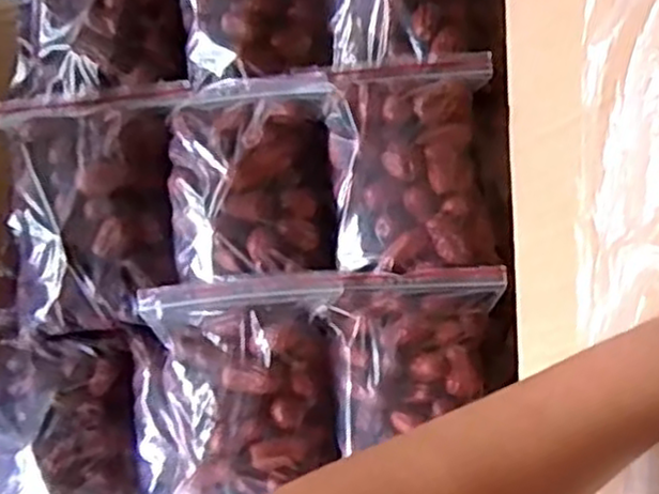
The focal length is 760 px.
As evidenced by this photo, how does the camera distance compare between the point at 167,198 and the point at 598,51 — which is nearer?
the point at 598,51

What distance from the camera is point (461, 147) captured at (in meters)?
0.522

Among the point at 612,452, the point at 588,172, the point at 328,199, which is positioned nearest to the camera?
the point at 612,452

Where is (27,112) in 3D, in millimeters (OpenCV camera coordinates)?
(-201, -90, 615)

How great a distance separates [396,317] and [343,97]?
6.33 inches

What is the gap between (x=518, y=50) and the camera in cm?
49.9

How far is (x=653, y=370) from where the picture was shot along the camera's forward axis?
0.893ft

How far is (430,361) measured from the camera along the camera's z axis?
475 millimetres

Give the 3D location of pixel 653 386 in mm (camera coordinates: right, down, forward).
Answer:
(125, 54, 271)

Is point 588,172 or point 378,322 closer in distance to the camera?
point 588,172

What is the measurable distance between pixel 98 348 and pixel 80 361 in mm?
15

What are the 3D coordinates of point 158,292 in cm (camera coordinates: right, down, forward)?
(-10.8, 3.3, 55.5)

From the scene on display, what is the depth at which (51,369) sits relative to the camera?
0.606 metres

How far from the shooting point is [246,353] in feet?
1.630

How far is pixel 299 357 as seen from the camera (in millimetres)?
500

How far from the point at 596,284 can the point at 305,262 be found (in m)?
0.217

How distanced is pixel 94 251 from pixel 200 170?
0.293 feet

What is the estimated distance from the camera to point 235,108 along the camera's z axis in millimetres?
570

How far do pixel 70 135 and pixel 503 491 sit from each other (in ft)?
1.393

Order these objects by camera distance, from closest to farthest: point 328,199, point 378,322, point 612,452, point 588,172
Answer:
point 612,452
point 588,172
point 378,322
point 328,199

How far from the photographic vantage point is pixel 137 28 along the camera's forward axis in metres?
0.619

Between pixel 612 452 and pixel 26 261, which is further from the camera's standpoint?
pixel 26 261

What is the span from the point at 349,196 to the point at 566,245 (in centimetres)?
16.7
